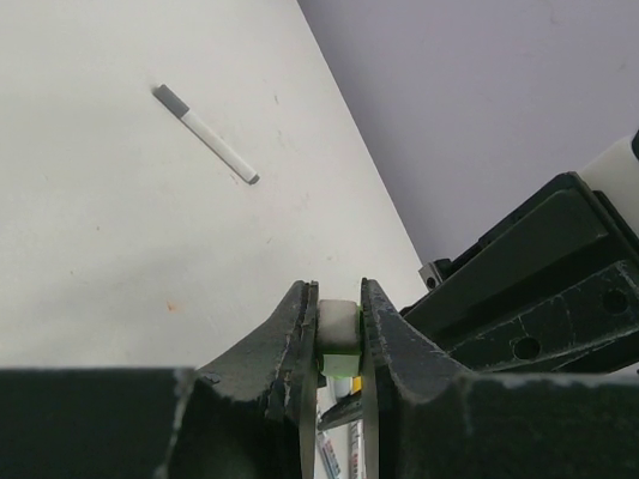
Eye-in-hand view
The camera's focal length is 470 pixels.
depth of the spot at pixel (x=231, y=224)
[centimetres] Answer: 43.4 centimetres
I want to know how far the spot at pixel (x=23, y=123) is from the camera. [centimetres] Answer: 32.2 centimetres
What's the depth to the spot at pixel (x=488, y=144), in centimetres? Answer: 63.8 centimetres
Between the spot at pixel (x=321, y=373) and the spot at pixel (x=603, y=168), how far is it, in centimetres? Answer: 13.1 centimetres
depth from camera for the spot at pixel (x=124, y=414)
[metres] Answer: 0.033 metres
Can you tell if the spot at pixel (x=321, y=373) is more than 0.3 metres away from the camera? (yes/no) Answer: no
